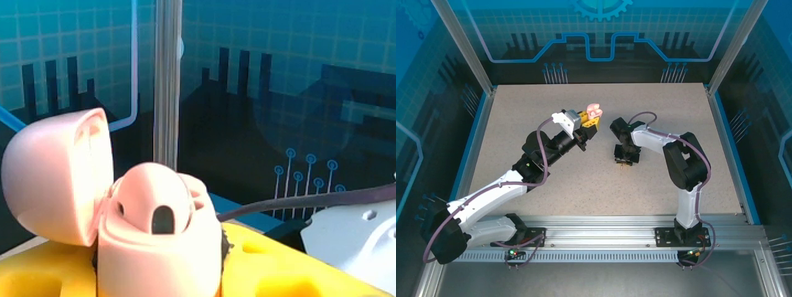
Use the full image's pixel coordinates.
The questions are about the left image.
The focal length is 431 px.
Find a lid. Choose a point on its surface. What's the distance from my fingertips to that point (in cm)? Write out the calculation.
Where the fingertips would meet: pixel (159, 252), depth ≈ 9.3 cm
Lid: pixel (61, 178), depth ≈ 6.9 cm
Forward = object depth - fingertip depth = 6.9 - 9.3 = -2.4 cm
Right of the fingertips ≈ -1.6 cm
Down from the fingertips ≈ -2.1 cm
Distance = sqrt(forward^2 + right^2 + down^2) = sqrt((-2.4)^2 + (-1.6)^2 + (-2.1)^2) = 3.6 cm
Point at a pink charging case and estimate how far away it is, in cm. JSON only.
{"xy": [156, 273], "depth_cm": 6.3}
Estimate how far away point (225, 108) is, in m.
0.835
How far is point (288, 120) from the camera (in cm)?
75.1
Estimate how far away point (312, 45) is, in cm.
69.6
